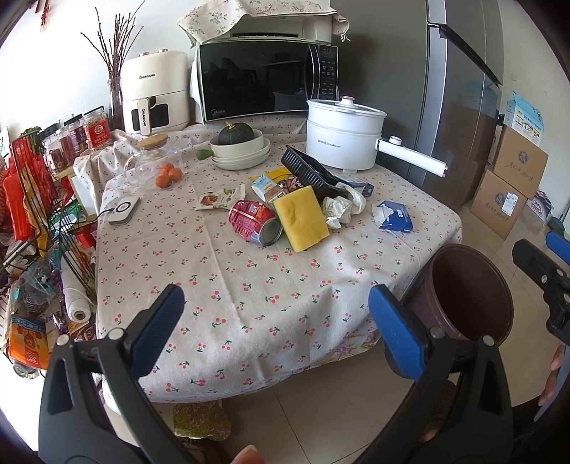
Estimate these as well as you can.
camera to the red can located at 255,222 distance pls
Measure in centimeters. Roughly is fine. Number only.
35
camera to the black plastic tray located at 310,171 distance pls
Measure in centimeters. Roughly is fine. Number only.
35
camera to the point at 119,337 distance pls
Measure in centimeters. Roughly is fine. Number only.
6
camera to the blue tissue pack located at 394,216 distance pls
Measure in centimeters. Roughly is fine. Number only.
37
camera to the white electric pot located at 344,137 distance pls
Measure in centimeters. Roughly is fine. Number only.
51
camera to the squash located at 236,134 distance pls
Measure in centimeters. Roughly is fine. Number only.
55
